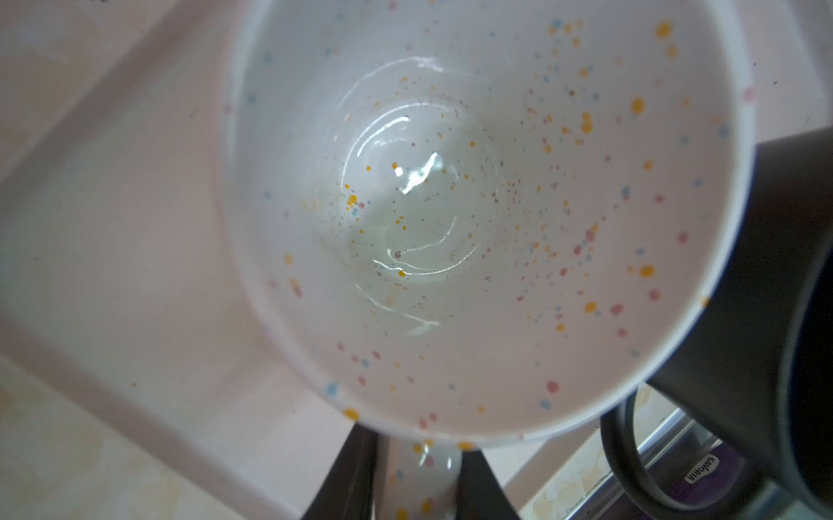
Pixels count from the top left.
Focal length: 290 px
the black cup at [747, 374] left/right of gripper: Right.
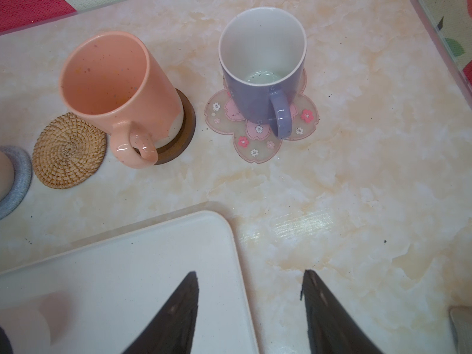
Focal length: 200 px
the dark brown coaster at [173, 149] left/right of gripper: Left.
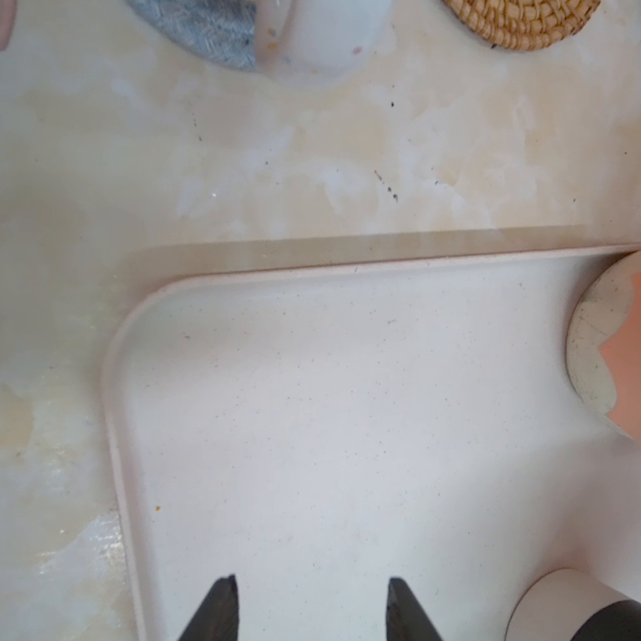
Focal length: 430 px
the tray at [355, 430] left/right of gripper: Right.
